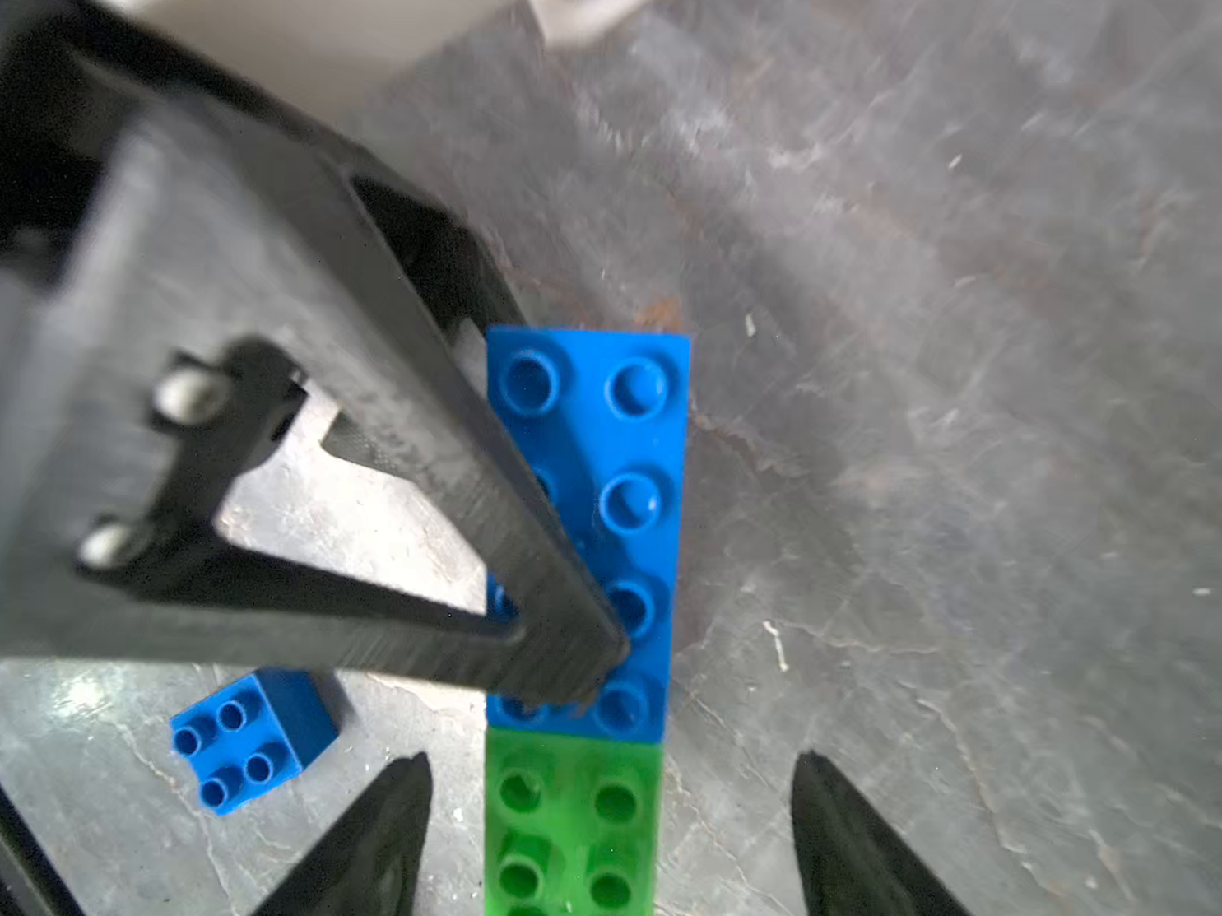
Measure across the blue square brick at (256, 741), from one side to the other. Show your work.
Physical size: about 3.1 cm
Opposite edges: (227, 685), (279, 784)
Size in pixels = sqrt((279 - 227)^2 + (784 - 685)^2) = 112 px
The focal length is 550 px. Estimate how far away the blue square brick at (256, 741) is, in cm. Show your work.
Distance = focal length * physical size / size in pixels = 550 * 3.1 / 112 = 15.2 cm
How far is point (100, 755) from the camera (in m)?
0.188
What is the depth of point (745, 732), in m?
0.172
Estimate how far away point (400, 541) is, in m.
0.177
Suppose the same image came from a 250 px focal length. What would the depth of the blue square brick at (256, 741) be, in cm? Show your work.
Distance = focal length * physical size / size in pixels = 250 * 3.1 / 112 = 6.9 cm
